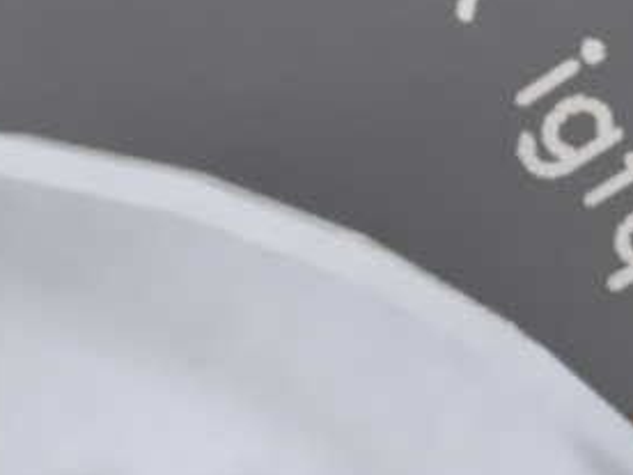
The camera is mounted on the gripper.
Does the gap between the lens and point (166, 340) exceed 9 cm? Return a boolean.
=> True
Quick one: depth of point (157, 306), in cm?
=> 11.7 cm
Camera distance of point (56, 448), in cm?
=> 13.4 cm
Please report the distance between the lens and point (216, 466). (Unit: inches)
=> 5.2 in
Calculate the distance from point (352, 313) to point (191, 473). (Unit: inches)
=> 1.8 in
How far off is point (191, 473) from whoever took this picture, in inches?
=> 5.3 in
